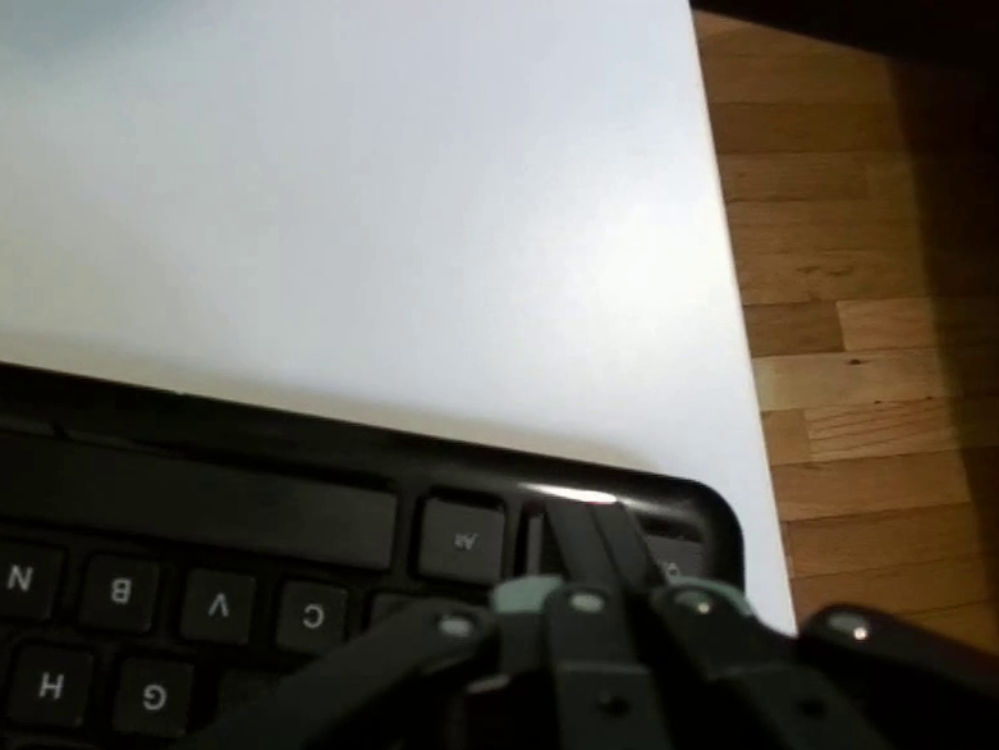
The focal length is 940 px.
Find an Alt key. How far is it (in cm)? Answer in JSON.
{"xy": [462, 539], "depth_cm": 20.3}
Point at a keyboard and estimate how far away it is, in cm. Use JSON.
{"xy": [76, 582], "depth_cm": 18.6}
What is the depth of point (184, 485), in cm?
19.3
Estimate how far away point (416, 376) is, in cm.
22.5
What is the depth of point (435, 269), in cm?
23.2
